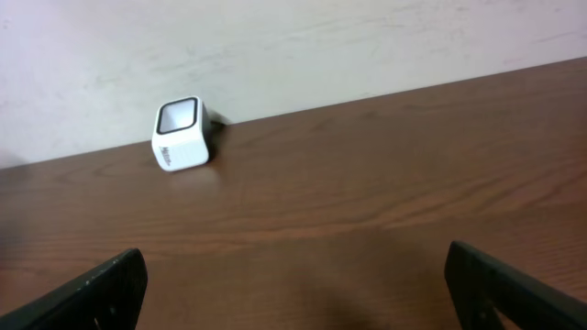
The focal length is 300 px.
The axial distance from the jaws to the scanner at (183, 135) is 378 mm.
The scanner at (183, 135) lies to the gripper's left.
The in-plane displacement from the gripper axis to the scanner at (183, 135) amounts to 174 mm left and 84 mm down.
